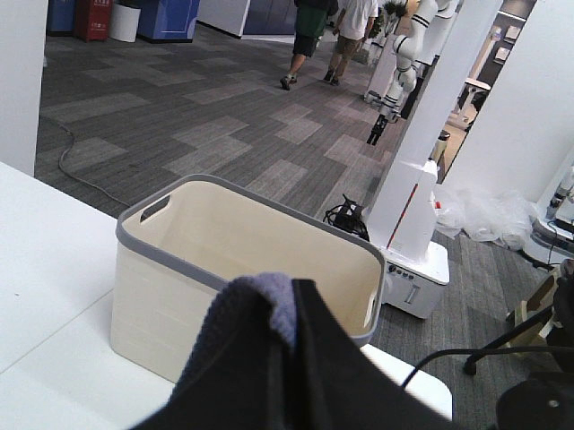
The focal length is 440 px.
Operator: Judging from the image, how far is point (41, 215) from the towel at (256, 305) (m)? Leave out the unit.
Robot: 0.91
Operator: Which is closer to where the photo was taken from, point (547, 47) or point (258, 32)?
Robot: point (547, 47)
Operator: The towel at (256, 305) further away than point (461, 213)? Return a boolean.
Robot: false
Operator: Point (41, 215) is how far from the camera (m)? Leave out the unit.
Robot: 0.88
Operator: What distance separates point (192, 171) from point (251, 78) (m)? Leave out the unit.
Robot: 3.00
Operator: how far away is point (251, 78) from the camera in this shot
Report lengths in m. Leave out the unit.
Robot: 5.66
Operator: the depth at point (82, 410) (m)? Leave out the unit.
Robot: 0.56
